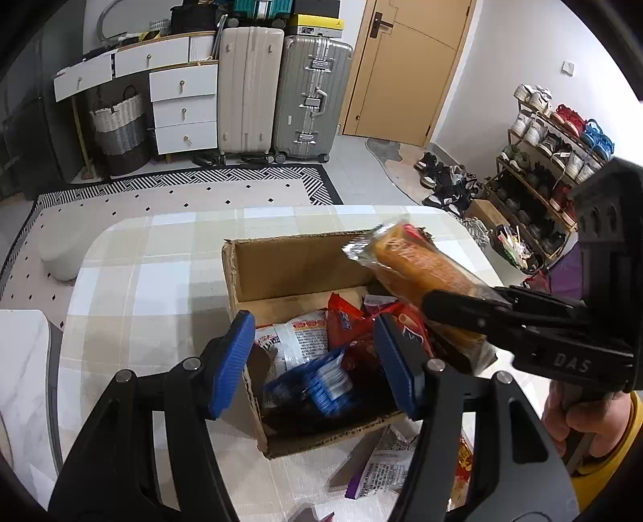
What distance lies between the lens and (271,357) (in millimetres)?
229

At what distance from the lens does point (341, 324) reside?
24.5 cm

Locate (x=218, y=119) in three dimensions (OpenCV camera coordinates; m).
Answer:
(-0.651, -0.903, 1.393)

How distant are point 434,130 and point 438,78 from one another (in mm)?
763

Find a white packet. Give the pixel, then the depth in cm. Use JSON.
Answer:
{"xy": [297, 341], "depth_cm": 24.1}

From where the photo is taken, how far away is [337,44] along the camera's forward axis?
114.7 centimetres

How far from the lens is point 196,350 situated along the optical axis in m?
0.248

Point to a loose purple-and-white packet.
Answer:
[382,470]

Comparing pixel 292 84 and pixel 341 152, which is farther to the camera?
pixel 341 152

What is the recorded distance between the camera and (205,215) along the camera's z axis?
1.311ft

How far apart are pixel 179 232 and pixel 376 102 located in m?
2.505

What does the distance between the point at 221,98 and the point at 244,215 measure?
53.87 inches

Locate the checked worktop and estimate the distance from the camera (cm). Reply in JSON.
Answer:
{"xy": [161, 281], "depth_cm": 29.7}

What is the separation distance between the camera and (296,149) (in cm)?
171.2

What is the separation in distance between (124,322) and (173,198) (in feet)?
4.196

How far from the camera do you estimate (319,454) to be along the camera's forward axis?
19.5 centimetres

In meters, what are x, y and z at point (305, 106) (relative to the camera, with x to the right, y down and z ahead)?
(-0.060, -1.006, 1.469)

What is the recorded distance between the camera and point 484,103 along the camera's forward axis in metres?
1.825

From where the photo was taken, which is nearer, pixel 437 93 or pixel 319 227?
pixel 319 227

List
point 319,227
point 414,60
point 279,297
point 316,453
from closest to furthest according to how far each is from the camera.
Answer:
point 316,453 < point 279,297 < point 319,227 < point 414,60

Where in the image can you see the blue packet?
(318,388)

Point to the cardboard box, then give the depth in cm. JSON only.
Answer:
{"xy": [281, 257], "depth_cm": 25.5}
